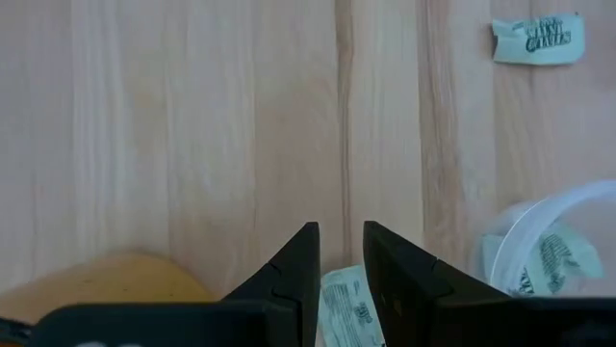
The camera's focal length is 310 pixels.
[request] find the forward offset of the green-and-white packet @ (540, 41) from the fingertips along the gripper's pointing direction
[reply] Something like 10.3 cm.
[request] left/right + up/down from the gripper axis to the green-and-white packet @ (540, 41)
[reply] Go 12.6 cm right and 6.8 cm up.
